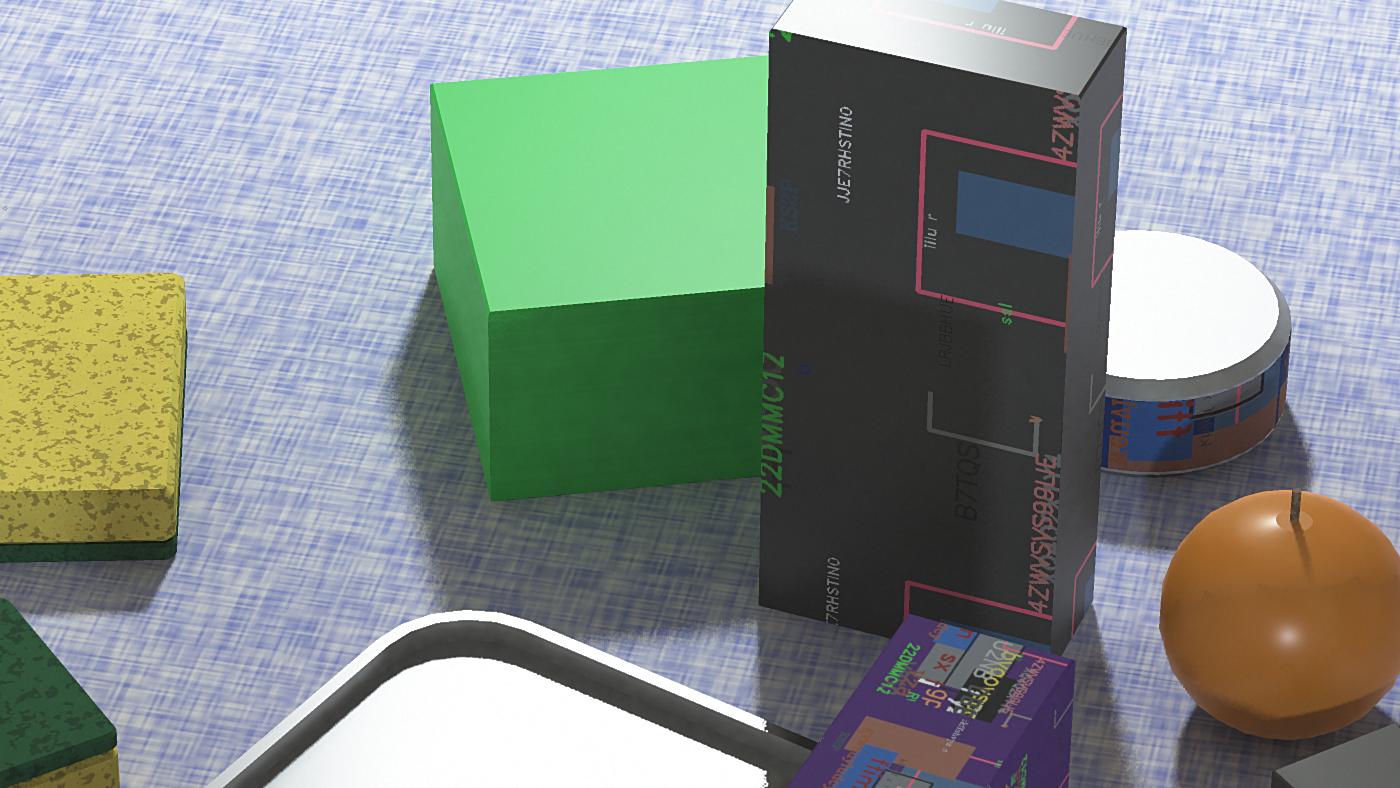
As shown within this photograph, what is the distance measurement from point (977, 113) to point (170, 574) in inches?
11.30

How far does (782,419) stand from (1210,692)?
140 millimetres

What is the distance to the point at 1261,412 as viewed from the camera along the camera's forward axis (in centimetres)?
172.3

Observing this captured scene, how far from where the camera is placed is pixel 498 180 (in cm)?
172.6

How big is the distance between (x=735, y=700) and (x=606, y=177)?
17.8 centimetres

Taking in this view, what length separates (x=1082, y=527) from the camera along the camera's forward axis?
164.1 centimetres

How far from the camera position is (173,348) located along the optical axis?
1.729m

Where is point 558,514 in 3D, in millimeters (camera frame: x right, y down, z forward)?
(-41, 35, 1705)

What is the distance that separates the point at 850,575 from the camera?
5.416 feet

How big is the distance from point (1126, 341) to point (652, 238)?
141mm

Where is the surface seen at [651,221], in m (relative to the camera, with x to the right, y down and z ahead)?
(-0.014, -0.050, 1.710)

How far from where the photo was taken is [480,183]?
1.725 metres

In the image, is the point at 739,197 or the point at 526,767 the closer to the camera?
the point at 526,767

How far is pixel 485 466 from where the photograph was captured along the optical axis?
5.623ft

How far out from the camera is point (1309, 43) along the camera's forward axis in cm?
191.7

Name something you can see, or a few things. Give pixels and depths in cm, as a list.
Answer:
- box (937, 313): 158.9 cm
